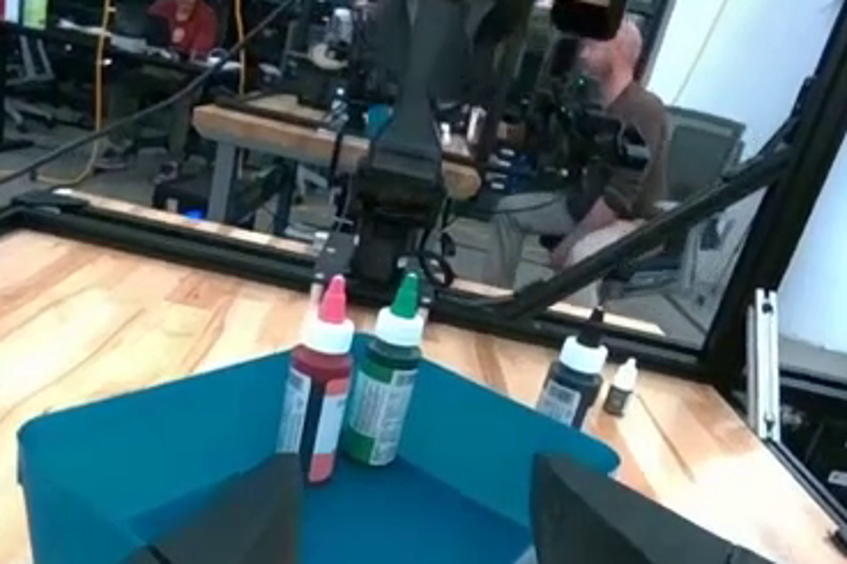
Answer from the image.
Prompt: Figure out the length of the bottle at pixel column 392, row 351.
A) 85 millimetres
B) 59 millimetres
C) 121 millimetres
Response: C

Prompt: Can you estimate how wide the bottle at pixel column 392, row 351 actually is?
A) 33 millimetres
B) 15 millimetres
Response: A

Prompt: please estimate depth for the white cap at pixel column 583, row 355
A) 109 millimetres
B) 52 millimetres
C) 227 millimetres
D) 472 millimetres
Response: D

